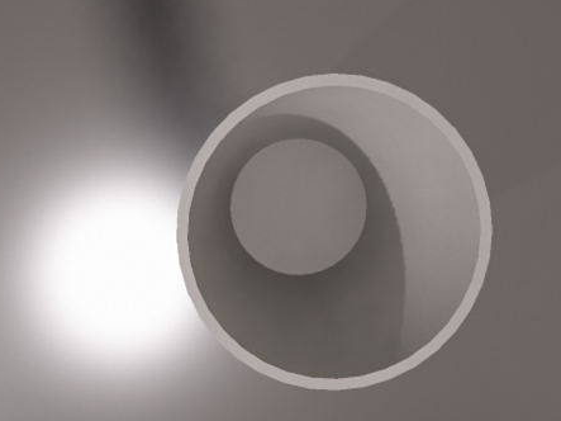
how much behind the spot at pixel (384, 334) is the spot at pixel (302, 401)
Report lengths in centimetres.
7.5 cm
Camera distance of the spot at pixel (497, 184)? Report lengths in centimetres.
28.4 cm
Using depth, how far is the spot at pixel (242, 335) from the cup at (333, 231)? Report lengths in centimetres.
8.9 cm
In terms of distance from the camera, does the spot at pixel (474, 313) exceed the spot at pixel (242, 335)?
Yes
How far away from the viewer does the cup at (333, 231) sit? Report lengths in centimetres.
27.7 cm
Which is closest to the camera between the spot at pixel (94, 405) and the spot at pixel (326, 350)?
The spot at pixel (326, 350)
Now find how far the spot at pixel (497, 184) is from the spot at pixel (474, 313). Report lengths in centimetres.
5.2 cm
